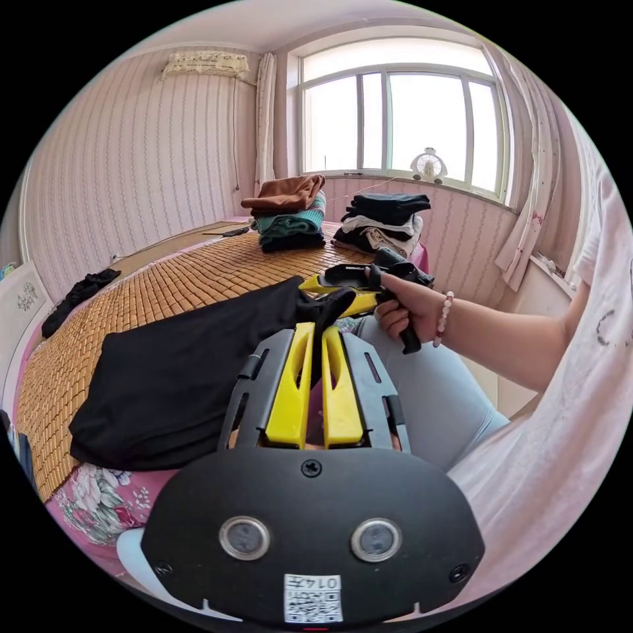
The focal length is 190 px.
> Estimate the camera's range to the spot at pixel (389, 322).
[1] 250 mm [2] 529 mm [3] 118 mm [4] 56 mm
1
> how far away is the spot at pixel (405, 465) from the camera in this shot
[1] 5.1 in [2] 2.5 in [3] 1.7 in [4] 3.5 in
3
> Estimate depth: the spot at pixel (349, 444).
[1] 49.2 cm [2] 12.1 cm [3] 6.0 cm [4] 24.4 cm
3
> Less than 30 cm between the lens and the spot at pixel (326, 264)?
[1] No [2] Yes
1
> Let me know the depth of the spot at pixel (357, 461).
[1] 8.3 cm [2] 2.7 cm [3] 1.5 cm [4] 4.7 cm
4
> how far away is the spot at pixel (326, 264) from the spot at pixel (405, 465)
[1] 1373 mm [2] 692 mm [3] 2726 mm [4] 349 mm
2
